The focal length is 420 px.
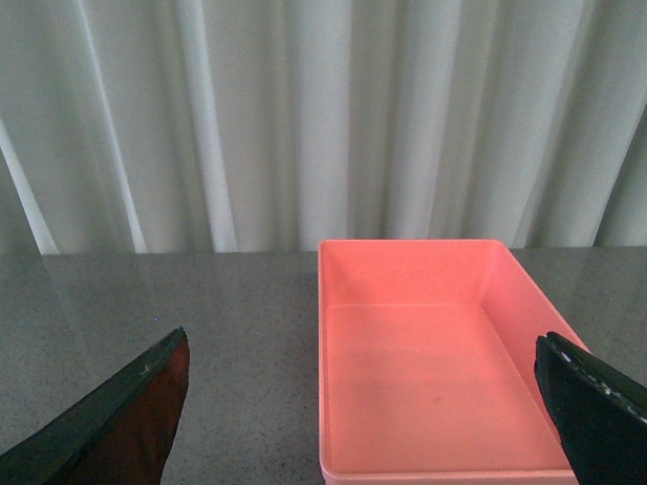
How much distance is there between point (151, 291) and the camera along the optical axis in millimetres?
620

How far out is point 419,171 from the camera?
65.1cm

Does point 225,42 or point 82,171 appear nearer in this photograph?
point 225,42

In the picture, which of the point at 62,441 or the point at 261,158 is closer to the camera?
the point at 62,441

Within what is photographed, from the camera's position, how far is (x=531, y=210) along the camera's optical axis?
2.279 feet

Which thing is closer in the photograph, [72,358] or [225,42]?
[72,358]

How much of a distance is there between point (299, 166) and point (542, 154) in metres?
0.37

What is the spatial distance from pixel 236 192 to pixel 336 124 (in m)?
0.19

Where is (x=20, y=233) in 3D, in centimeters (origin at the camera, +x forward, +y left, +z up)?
(72.3, 53.3, 1.7)

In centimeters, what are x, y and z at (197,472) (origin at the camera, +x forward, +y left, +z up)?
(36.8, 11.3, -20.7)

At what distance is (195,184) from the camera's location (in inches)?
27.88

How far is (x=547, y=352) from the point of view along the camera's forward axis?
3.72 inches

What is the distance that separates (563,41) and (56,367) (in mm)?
759

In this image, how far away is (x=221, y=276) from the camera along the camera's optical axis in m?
0.66

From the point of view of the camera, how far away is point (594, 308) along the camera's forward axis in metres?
0.58

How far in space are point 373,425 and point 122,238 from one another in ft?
1.85

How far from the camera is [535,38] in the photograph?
568 millimetres
